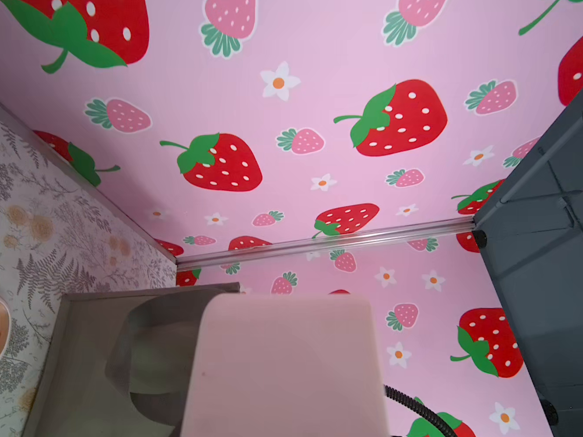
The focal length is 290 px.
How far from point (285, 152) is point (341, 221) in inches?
12.80

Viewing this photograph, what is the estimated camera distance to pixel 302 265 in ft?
3.031

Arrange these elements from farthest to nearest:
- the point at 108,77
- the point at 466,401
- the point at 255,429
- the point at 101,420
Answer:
1. the point at 466,401
2. the point at 108,77
3. the point at 101,420
4. the point at 255,429

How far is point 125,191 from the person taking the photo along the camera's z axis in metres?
0.631

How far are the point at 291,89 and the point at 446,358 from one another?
72.1 centimetres

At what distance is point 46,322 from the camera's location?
0.428 metres

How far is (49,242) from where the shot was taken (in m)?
0.464

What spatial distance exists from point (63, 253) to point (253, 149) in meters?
0.375

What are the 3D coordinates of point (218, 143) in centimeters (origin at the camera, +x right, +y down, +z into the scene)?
(-13.8, -12.9, 56.0)

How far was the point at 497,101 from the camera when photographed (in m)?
0.562

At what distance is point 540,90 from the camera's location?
553 millimetres

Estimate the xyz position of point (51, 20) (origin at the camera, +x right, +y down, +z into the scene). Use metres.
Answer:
(-0.288, -0.222, 0.363)

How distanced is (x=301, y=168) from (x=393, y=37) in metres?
0.281

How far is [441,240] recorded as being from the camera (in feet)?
2.938

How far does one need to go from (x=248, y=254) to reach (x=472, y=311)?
2.152ft

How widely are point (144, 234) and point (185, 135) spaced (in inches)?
13.67

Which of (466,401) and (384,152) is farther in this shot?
(466,401)

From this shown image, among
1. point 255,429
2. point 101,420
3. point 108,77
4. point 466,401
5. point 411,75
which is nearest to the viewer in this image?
point 255,429

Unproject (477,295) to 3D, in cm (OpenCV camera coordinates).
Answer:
(51.0, 20.0, 81.2)

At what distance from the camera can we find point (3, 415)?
13.57 inches

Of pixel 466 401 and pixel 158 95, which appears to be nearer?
pixel 158 95

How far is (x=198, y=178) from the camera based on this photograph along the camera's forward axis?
63.2 cm

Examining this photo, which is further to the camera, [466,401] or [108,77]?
[466,401]
